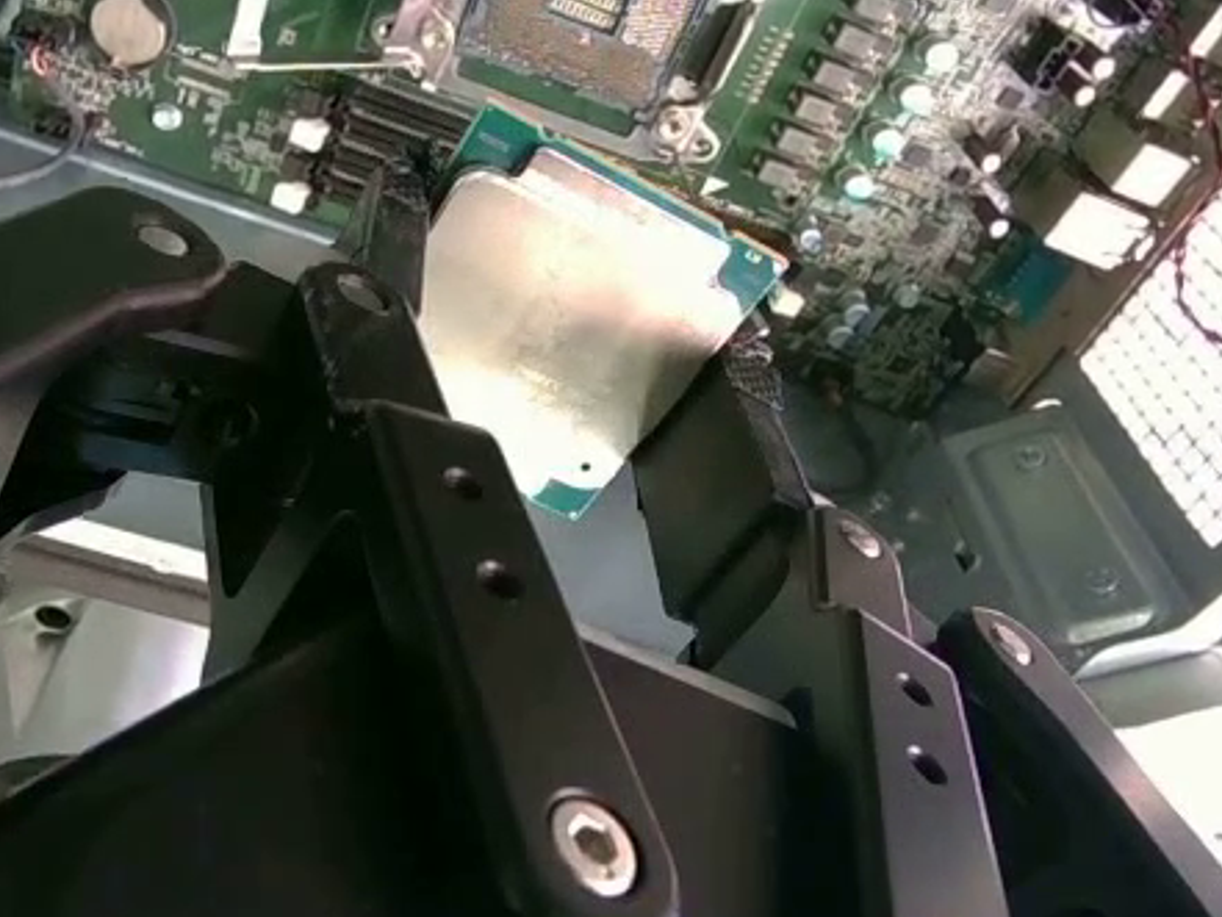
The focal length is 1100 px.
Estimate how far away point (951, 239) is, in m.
0.33
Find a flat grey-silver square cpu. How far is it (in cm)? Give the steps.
Pixel: (572, 308)
Edge pixels: (424, 245), (681, 393)
Size in pixels = √((681 - 424)² + (393 - 245)²) = 297 px
Physical size ≈ 4.0 cm
Depth = focal length · physical size / size in pixels = 1100 · 4.0 / 297 = 14.8 cm
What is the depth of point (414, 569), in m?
0.08
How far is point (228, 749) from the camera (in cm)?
6.8
